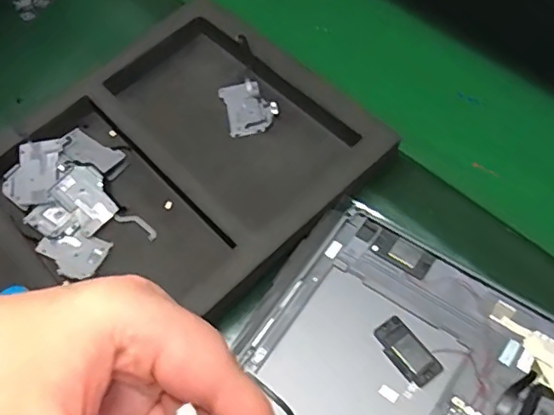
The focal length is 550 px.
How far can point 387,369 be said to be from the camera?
32.1cm

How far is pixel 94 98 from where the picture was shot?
41.8 cm

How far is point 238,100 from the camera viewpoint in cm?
43.1

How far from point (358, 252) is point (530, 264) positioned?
11.7 centimetres

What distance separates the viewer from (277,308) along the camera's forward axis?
0.338 m

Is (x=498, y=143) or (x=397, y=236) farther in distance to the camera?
(x=498, y=143)

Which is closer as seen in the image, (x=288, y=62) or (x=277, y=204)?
(x=277, y=204)

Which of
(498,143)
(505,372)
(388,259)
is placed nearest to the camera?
(505,372)

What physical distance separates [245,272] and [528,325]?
16.7cm

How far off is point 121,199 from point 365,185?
17.4cm

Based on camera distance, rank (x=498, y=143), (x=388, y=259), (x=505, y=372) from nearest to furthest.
(x=505, y=372) → (x=388, y=259) → (x=498, y=143)

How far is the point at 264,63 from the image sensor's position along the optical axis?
431mm

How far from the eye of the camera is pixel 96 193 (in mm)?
394

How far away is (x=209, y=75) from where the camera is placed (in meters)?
0.442

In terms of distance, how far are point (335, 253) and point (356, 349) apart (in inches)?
2.42

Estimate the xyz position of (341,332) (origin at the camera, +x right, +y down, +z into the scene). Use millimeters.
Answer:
(38, 75, 332)

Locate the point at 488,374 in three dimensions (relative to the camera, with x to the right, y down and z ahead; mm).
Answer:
(117, 93, 316)

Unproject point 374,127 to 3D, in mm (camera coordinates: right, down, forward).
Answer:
(67, -55, 388)

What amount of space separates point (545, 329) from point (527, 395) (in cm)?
4.0

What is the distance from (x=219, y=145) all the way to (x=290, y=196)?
75mm

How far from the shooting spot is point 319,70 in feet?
1.672

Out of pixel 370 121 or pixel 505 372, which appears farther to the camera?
pixel 370 121

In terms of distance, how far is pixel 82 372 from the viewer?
6.10 inches
